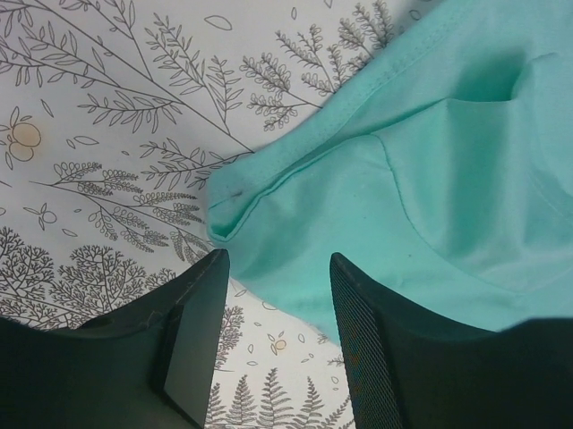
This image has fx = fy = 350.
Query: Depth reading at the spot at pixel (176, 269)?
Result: Roughly 18.4cm.
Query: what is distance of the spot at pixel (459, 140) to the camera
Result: It's 18.0cm away.
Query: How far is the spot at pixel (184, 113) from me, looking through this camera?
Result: About 15.7cm.
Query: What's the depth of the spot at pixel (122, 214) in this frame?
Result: I'd say 16.6cm.
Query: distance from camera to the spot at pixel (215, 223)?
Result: It's about 16.8cm away.
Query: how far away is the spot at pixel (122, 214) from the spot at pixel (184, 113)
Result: My estimate is 5.6cm.
